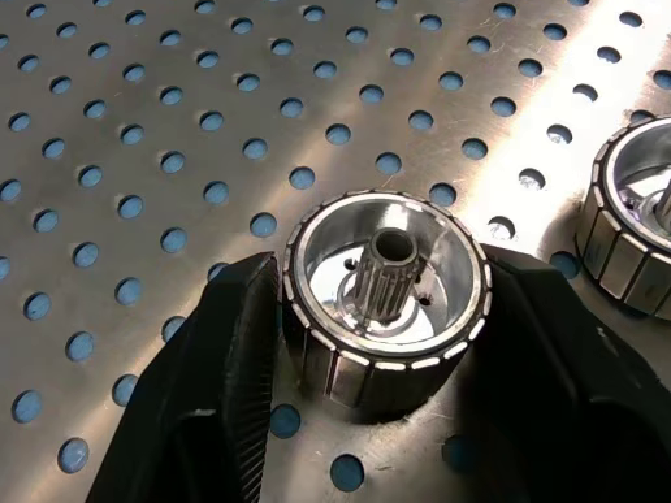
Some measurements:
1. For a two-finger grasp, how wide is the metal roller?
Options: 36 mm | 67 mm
36 mm
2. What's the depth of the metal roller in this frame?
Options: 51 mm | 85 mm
85 mm
